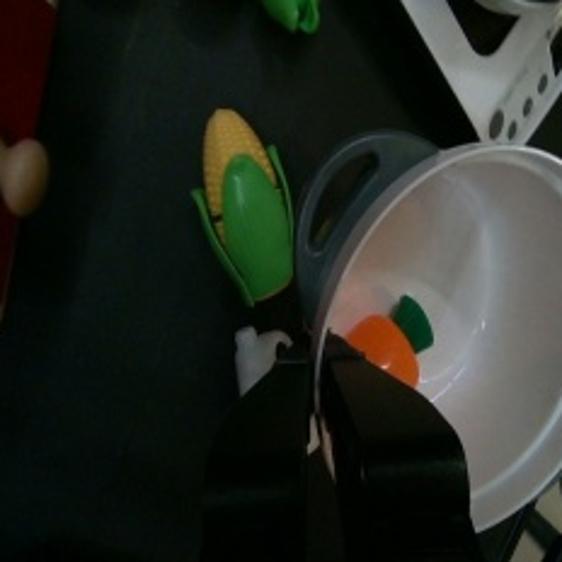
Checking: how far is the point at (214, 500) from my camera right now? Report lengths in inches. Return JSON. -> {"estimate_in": 2.8}
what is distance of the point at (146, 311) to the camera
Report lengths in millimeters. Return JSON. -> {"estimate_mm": 225}
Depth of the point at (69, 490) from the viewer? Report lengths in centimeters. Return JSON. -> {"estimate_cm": 23.3}
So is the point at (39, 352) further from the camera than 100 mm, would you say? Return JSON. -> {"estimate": true}
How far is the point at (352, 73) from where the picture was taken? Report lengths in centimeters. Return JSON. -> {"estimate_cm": 22.7}
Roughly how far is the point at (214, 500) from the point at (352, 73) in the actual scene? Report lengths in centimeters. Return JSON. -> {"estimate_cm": 20.8}
